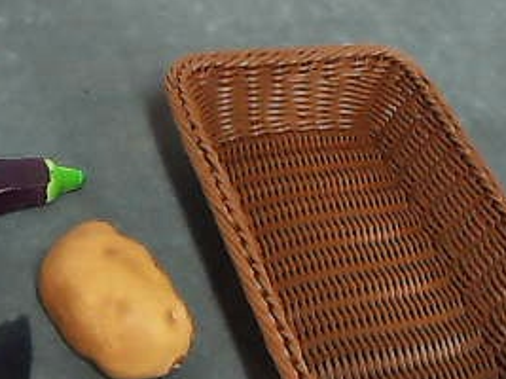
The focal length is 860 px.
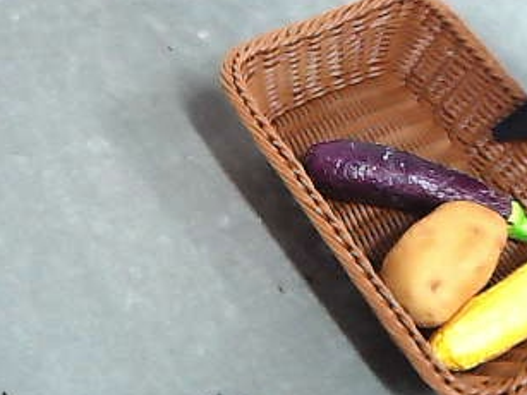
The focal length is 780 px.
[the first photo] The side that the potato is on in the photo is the left.
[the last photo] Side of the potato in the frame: right.
